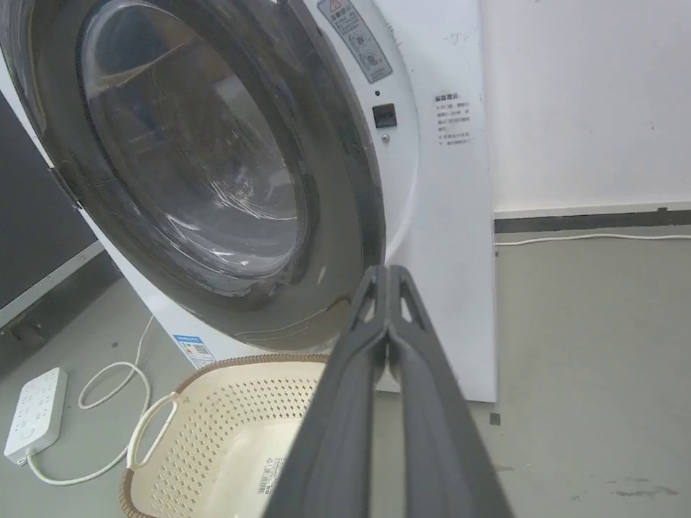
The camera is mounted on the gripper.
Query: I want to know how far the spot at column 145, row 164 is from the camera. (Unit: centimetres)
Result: Looks like 49.6 centimetres.
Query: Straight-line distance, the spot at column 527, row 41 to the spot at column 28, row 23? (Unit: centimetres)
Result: Roughly 78.9 centimetres.
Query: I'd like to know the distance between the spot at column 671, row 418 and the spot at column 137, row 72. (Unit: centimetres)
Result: Roughly 84.6 centimetres.
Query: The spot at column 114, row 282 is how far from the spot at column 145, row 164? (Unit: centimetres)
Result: My estimate is 104.5 centimetres.
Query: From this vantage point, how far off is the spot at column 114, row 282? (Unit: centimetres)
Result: Maybe 134.7 centimetres.
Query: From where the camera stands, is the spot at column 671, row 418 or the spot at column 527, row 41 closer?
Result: The closer one is the spot at column 671, row 418.
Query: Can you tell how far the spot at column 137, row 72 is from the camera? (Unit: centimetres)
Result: That's 41.3 centimetres.
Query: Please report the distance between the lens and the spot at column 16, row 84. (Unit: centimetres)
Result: About 41.7 centimetres.
